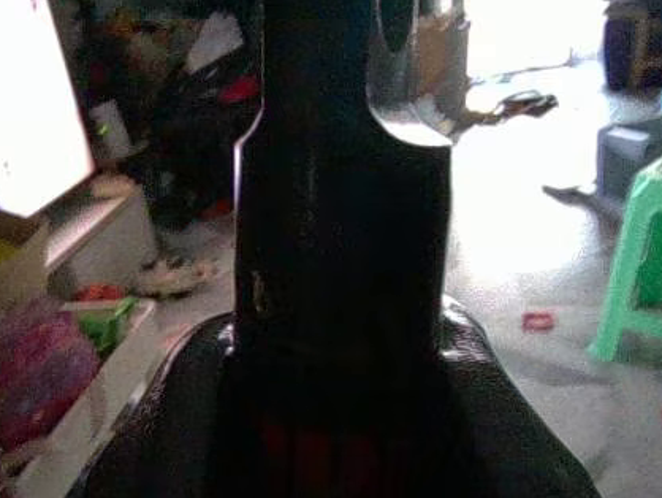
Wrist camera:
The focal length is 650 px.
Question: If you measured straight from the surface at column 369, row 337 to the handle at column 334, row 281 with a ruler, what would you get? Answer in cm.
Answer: 0.7 centimetres

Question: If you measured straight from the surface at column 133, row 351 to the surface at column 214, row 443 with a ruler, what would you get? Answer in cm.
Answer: 103.3 centimetres

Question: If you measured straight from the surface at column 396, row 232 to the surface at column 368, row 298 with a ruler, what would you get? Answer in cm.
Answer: 0.7 centimetres

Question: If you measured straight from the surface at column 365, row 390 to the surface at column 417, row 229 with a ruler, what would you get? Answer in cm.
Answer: 1.9 centimetres

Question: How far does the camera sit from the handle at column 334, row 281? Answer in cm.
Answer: 6.6 centimetres

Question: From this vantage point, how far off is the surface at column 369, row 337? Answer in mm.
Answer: 68 millimetres

